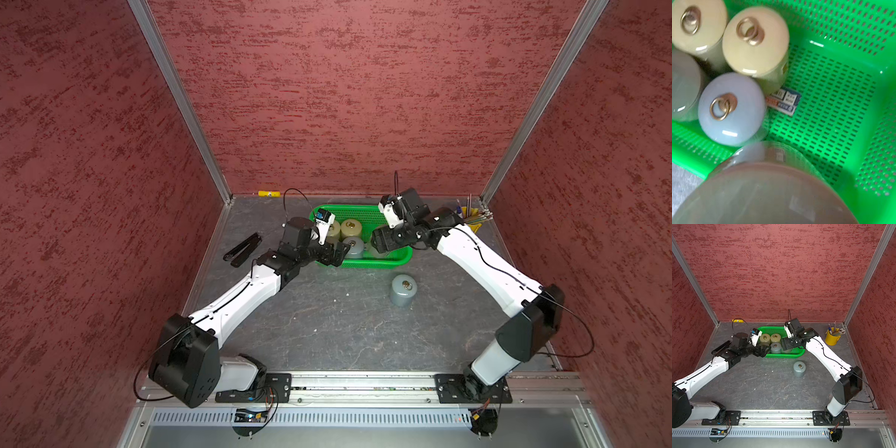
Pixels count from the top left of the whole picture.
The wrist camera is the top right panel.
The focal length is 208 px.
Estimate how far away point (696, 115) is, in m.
0.282
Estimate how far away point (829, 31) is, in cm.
29.7
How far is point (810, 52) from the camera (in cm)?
32.7
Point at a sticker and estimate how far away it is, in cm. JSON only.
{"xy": [784, 101], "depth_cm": 32.3}
